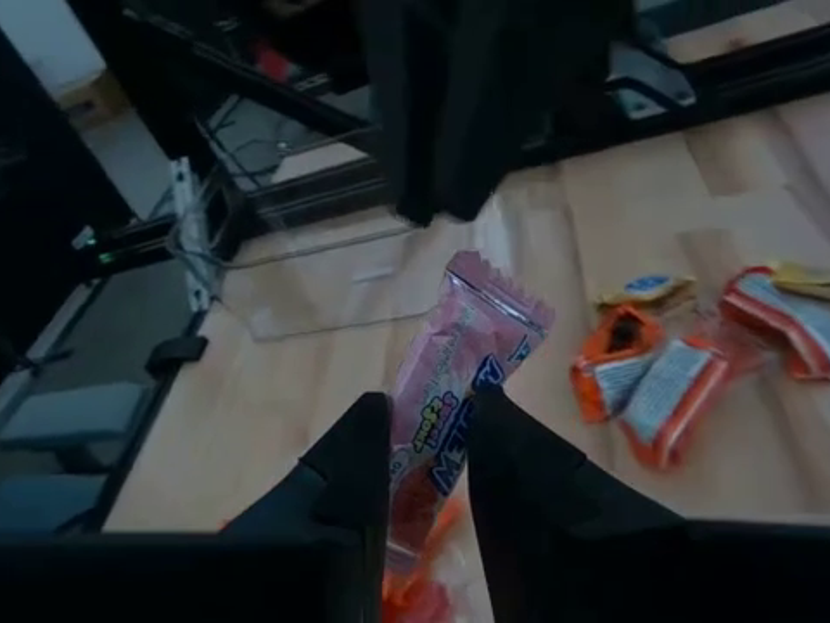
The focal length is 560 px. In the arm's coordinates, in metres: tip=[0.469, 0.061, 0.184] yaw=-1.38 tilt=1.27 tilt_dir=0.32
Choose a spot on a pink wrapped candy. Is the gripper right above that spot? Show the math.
Pink wrapped candy: at (450, 374)
Going straight down, the gripper lands at: (413, 410)
Error right in the image ≈ 0.009 m
Error up in the image ≈ 0.004 m
Image right, in the arm's axes = (cos(yaw), sin(yaw)) = (cos(-1.38), sin(-1.38)) = (0.190, -0.982)
Image up, in the arm's axes = (-sin(yaw), cos(yaw)) = (0.982, 0.190)
Move = error right · image right + error up · image up = 0.009 · (0.190, -0.982) + 0.004 · (0.982, 0.190) = (0.006, -0.008) m
New position = tip + move = (0.469, 0.061) + (0.006, -0.008) = (0.475, 0.053) m
Distance to move = √(0.006² + (-0.008)²) = 0.010 m
Lined up (within 0.02 m)? 0.010 < 0.02, so yes
